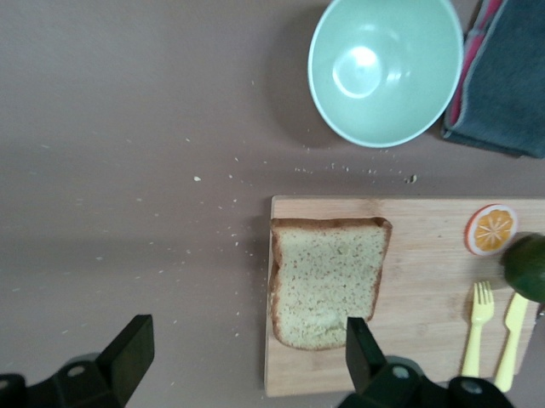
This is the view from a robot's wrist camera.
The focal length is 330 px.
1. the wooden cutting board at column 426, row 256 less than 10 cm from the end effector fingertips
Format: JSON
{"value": false}
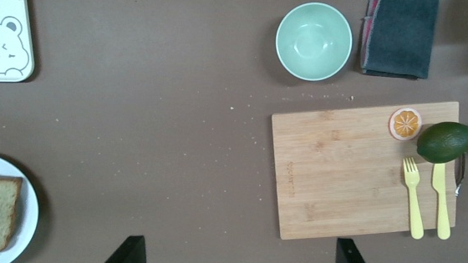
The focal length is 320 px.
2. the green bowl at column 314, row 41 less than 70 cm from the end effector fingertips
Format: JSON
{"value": true}
